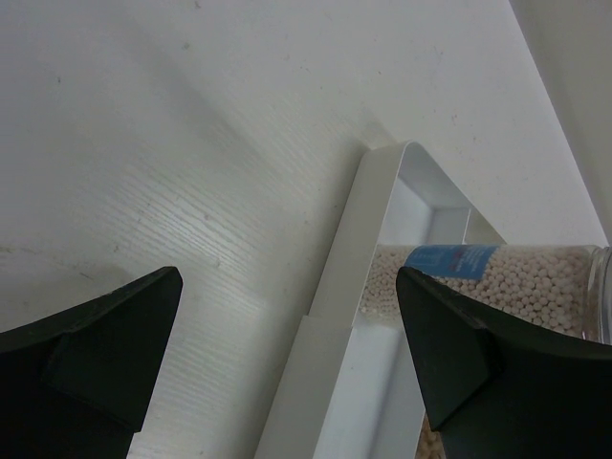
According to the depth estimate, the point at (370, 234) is 0.22 meters from the camera.
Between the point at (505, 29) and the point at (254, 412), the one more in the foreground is the point at (254, 412).
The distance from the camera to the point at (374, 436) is 0.27 meters.
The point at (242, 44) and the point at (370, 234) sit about 0.13 meters from each other.
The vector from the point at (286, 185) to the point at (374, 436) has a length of 0.19 meters.
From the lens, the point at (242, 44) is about 0.21 meters away.
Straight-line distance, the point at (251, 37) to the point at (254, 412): 0.21 meters.
